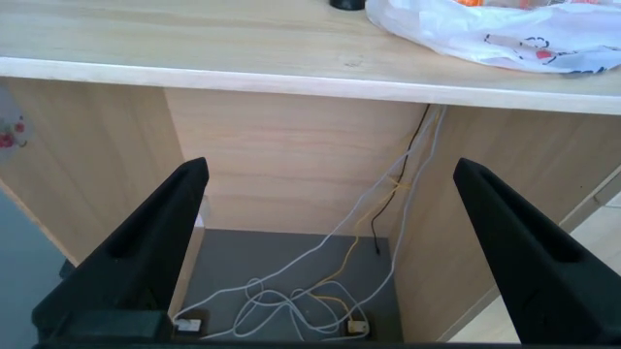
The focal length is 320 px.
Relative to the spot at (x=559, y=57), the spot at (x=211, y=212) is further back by 88.3 centimetres.
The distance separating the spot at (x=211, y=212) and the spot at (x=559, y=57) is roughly 109.4 centimetres.
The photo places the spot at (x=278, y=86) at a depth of 27.4 centimetres.
